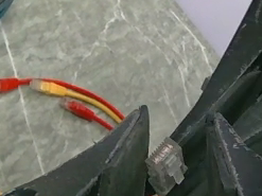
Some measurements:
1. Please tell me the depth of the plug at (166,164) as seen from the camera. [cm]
15.0 centimeters.
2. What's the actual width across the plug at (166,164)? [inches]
It's about 0.6 inches across.
